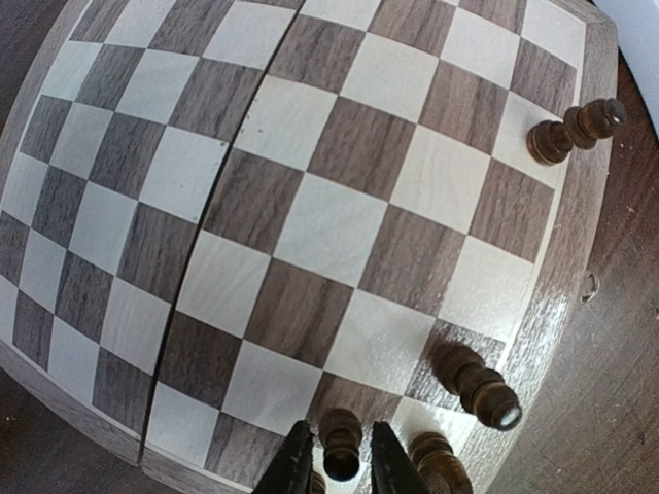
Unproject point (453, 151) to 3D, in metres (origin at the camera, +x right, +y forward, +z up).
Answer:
(0.040, 0.114, 0.037)

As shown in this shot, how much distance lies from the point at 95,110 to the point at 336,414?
0.519ft

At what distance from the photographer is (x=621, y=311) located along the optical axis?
0.138 meters

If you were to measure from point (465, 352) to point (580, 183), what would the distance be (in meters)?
0.082

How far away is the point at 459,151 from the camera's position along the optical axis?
4.49 inches

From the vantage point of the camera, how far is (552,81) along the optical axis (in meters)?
0.113

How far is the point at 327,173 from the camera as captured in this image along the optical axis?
0.374 feet

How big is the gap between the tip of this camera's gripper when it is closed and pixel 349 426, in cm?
1.5

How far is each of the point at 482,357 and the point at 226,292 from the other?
94 millimetres

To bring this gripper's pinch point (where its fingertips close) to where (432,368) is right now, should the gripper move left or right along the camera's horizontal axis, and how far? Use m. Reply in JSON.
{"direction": "right", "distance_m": 0.032}

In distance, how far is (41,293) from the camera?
0.116 meters

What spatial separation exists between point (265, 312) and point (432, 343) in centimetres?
5.9

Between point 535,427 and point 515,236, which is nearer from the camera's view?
point 515,236

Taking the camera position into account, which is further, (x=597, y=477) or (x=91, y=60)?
(x=597, y=477)

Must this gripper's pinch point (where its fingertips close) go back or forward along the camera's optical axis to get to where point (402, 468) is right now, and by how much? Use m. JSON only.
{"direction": "back", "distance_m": 0.026}

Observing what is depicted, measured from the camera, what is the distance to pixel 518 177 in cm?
11.4

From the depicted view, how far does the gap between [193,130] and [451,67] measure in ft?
0.326

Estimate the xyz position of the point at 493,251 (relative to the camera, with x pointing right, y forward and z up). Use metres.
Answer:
(0.055, 0.115, 0.002)

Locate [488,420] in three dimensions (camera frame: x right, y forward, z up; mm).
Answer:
(39, 78, -42)

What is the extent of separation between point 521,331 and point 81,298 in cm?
17.5

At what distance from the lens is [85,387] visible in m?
0.116

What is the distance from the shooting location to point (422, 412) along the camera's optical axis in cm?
11.6

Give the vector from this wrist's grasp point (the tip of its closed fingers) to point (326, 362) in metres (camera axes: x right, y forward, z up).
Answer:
(-0.005, 0.022, 0.017)

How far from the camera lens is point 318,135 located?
0.374 ft

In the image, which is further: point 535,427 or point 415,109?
point 535,427
